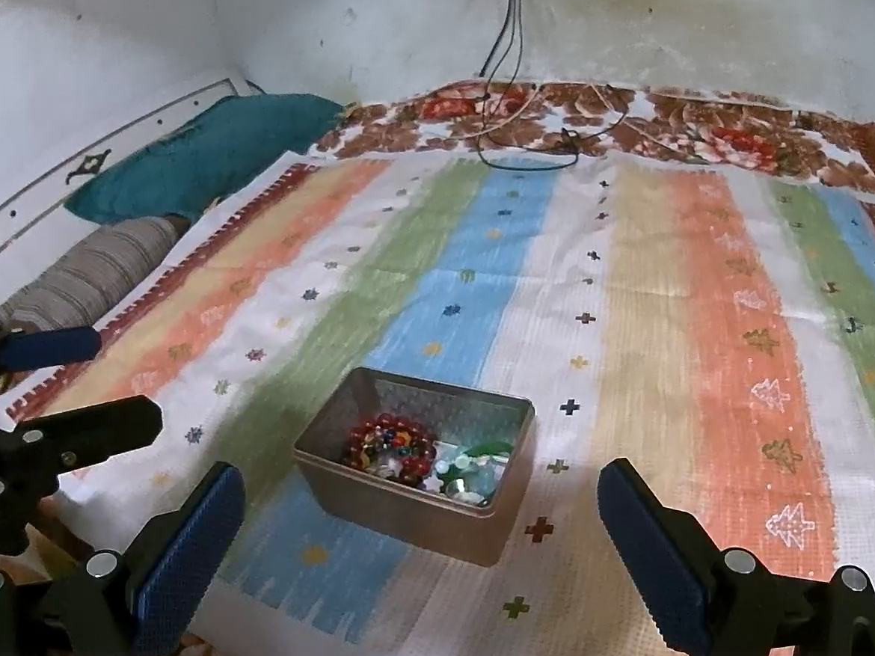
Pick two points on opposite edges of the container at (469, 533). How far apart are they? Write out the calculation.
Actual size ≈ 11.2 cm
Edge pixels: (390, 535), (436, 381)
Size in the image = √((436 - 390)² + (535 - 381)²) = 161 px
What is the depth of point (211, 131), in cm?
93.0
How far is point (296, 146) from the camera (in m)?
1.008
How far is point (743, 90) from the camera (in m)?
0.753
